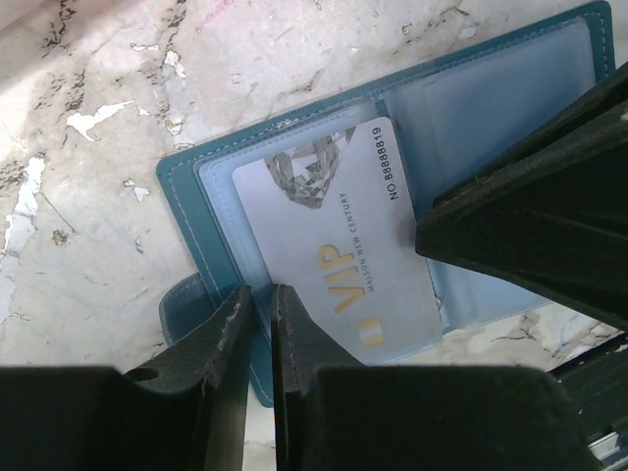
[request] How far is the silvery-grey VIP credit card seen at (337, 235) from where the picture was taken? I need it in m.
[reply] Somewhere near 0.150m.
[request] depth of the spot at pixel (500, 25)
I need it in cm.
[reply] Roughly 15.4cm.
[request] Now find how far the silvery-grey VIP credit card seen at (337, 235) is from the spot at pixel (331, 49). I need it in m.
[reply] About 0.063m apart.
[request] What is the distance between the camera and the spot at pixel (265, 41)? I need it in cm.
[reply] I'd estimate 13.7cm.
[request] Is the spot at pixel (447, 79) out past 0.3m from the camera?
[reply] No.
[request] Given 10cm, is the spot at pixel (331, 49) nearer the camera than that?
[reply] No.
